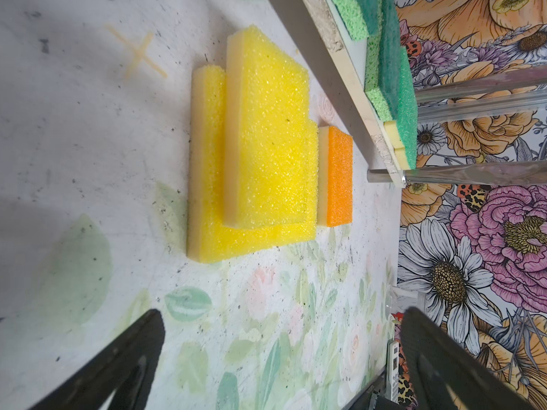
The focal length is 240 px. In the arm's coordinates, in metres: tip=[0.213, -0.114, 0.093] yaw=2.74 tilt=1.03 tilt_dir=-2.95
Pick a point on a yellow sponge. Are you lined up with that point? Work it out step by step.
Yellow sponge: pixel (267, 131)
Where the gripper would land, going straight down: (161, 281)
Offset right in the picture ≈ 0.043 m
Offset up in the picture ≈ 0.085 m
Picture right, in the arm's axes = (cos(yaw), sin(yaw)) = (cos(2.74), sin(2.74)) = (-0.920, 0.391)
Picture up, in the arm's axes = (-sin(yaw), cos(yaw)) = (-0.391, -0.920)
Move = offset right × picture right + offset up × picture up = 0.043 × (-0.920, 0.391) + 0.085 × (-0.391, -0.920) = (-0.073, -0.061) m
New position = tip + move = (0.213, -0.114) + (-0.073, -0.061) = (0.140, -0.175) m
Distance to move = √((-0.073)² + (-0.061)²) = 0.095 m
Lined up (within 0.02 m)? 0.095 ≥ 0.02, so no
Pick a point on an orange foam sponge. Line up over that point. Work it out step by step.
Orange foam sponge: pixel (334, 205)
Where the gripper would land, going straight down: (161, 281)
Offset right in the picture ≈ 0.204 m
Offset up in the picture ≈ 0.034 m
Picture right, in the arm's axes = (cos(yaw), sin(yaw)) = (cos(2.74), sin(2.74)) = (-0.920, 0.391)
Picture up, in the arm's axes = (-sin(yaw), cos(yaw)) = (-0.391, -0.920)
Move = offset right × picture right + offset up × picture up = 0.204 × (-0.920, 0.391) + 0.034 × (-0.391, -0.920) = (-0.201, 0.048) m
New position = tip + move = (0.213, -0.114) + (-0.201, 0.048) = (0.012, -0.066) m
Distance to move = √((-0.201)² + 0.048²) = 0.207 m
Lined up before moving (within 0.02 m)? 0.207 ≥ 0.02, so no
